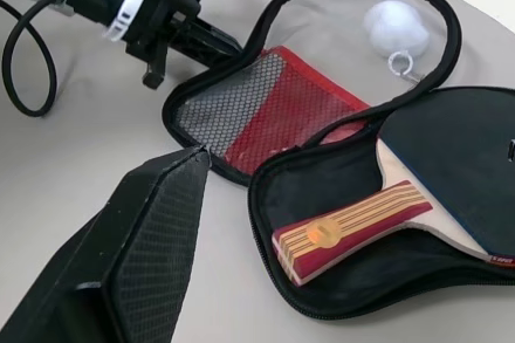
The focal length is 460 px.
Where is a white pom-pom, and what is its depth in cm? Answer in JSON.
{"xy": [393, 25], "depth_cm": 42.6}
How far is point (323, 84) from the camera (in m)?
0.393
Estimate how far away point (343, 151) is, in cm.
33.2
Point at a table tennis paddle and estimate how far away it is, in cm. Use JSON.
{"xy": [313, 245], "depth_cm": 25.2}
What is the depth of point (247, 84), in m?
0.385
